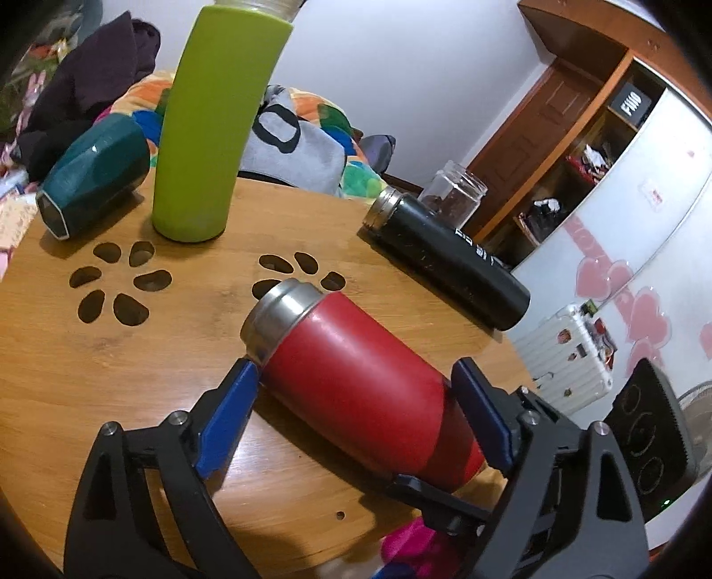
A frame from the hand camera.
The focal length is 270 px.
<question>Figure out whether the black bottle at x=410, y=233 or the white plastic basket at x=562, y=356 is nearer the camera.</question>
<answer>black bottle</answer>
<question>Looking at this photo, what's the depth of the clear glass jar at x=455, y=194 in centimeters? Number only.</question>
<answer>29.0</answer>
